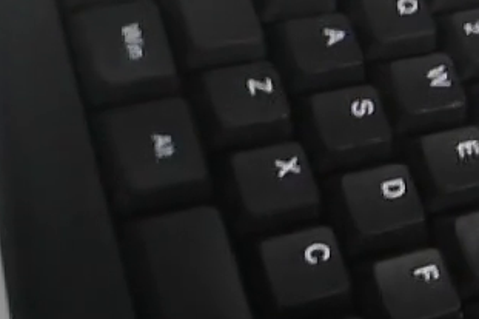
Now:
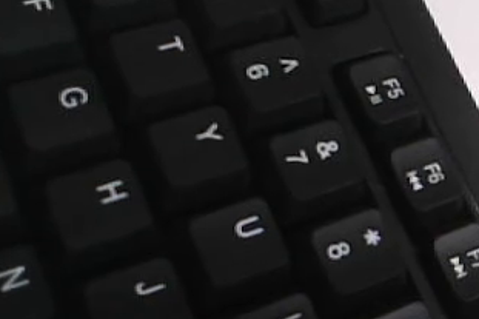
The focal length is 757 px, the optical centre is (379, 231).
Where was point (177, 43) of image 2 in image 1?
out of view
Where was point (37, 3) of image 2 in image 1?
[425, 273]
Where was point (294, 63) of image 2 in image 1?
out of view
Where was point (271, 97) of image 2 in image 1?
out of view
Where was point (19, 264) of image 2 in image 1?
out of view
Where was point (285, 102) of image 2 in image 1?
out of view
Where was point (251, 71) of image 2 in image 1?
out of view
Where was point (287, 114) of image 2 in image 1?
out of view
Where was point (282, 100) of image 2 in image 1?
out of view
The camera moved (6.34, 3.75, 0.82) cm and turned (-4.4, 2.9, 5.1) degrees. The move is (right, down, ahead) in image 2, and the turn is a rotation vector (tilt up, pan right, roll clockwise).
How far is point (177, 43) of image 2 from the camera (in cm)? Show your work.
Same point in image 1: out of view, so can't triangulate
Estimated depth ≈ 14.3 cm
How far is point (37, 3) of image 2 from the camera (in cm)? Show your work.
Same point in image 1: (425, 273)
Lens distortion: small
Corrected for the turn = (425, 273) rotated by (4.4, -2.9, -5.1) degrees = (388, 212)
Parallax in x = 388 - 37 = 351 px
Pixels from centre = 388 - 379 = 9 px
Depth = (focal length · move right - pixels from centre · move ahead) / parallax = (757 · 6.34 - 9 · 0.82) / 351 = (4799.38 - 7.38) / 351 = 4792 / 351 = 13.7 cm
